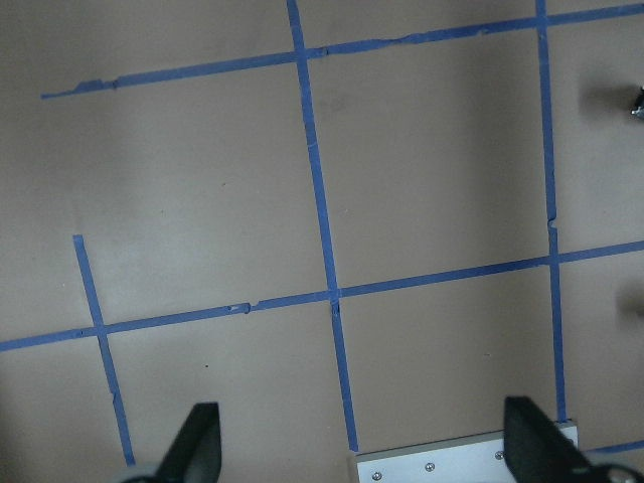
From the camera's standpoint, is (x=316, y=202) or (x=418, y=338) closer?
(x=316, y=202)

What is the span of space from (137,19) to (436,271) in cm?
38.1

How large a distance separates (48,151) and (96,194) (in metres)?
0.06

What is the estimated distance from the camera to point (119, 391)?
0.50 meters

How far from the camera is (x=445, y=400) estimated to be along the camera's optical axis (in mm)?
528

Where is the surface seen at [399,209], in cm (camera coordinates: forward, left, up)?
(48.0, -7.8, 3.4)

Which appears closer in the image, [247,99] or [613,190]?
[247,99]

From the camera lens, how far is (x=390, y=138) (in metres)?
0.47

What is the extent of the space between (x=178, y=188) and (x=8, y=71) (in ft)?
0.61

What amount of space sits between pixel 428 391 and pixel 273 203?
0.27m

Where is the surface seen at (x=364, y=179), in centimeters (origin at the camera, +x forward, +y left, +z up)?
(47.2, -4.2, 6.4)

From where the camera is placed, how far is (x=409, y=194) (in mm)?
477

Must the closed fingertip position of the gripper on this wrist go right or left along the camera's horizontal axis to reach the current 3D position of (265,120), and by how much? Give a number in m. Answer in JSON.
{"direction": "left", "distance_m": 0.069}

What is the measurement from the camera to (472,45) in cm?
45.1

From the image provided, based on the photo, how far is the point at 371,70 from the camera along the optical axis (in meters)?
0.45

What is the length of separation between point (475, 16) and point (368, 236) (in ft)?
0.77

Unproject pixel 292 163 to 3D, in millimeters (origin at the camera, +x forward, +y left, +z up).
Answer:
(464, 31, 79)

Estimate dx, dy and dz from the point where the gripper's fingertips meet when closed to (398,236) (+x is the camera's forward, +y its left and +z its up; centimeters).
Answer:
(32.5, -6.6, 6.4)

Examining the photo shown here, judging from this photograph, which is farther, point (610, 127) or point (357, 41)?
point (610, 127)

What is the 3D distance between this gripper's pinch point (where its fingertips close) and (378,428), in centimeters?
40.3

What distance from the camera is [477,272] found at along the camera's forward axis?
49.8cm

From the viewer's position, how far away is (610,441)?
0.55 meters

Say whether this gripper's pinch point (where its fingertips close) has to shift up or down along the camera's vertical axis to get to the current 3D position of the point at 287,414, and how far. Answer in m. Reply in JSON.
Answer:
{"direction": "down", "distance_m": 0.133}

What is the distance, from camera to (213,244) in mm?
476

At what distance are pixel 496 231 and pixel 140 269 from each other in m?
0.37
